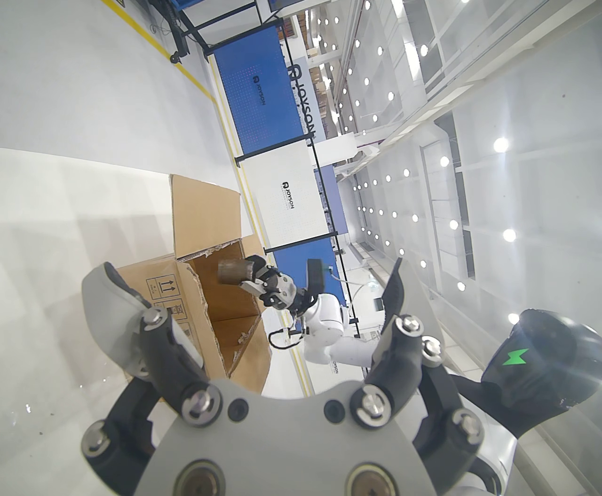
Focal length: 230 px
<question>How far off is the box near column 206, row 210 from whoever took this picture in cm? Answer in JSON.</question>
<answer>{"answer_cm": 40}</answer>
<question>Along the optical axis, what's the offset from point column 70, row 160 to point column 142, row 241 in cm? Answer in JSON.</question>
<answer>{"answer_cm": 13}</answer>
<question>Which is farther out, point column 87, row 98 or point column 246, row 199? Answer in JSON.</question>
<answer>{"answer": "point column 246, row 199"}</answer>
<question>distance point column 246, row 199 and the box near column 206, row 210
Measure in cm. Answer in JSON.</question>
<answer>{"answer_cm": 293}</answer>
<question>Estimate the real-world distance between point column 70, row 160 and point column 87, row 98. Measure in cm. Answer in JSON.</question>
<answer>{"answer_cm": 117}</answer>
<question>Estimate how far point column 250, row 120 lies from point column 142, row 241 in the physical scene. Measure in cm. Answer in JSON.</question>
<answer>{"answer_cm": 309}</answer>
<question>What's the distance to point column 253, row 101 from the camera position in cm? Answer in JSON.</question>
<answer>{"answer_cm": 296}</answer>
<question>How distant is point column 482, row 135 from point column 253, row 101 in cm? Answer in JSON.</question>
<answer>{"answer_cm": 416}</answer>
